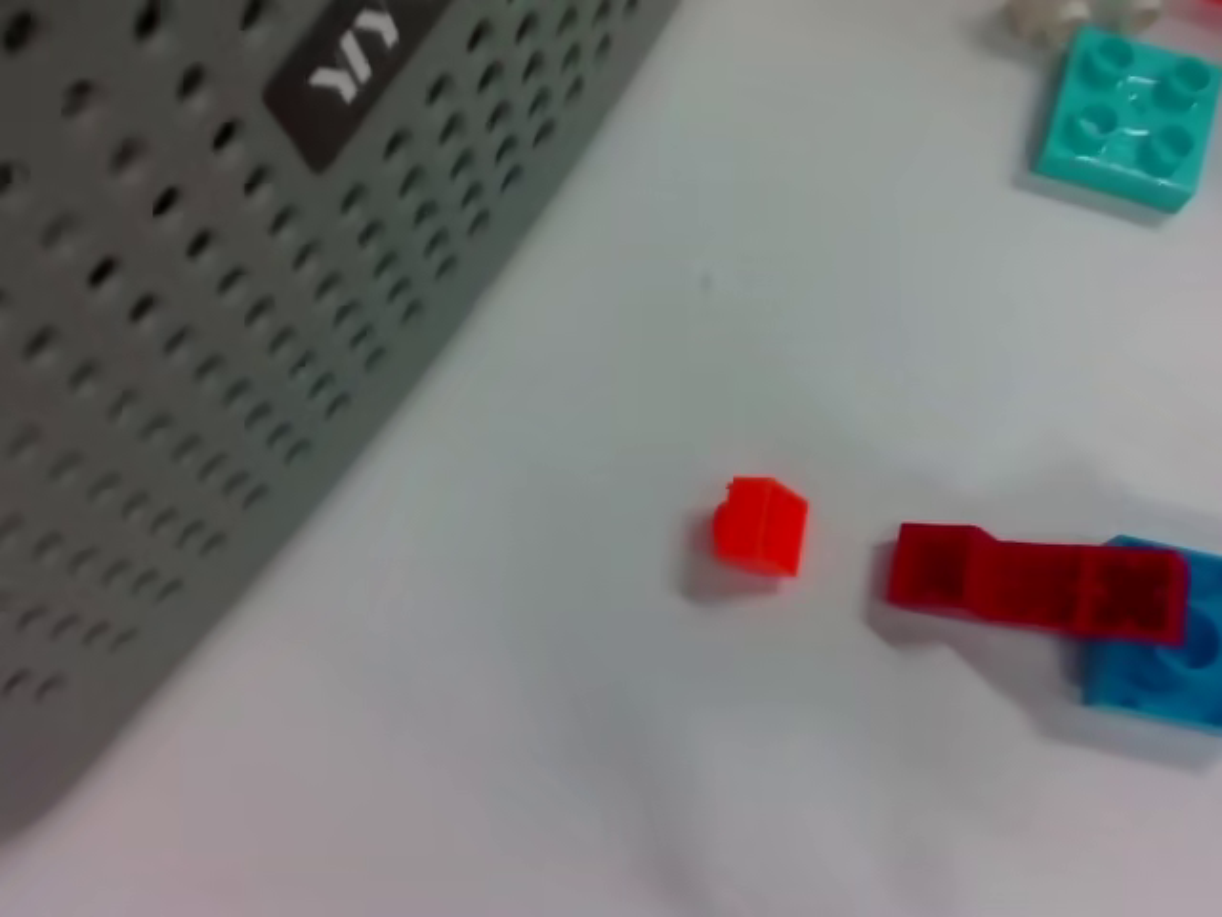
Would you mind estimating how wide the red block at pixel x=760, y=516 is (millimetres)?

Approximately 17 millimetres

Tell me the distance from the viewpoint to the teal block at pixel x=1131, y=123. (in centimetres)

Approximately 24.3 centimetres

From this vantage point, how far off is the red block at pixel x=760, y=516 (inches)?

Approximately 8.5 inches

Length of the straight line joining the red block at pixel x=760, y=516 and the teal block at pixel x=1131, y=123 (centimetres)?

Approximately 11.6 centimetres

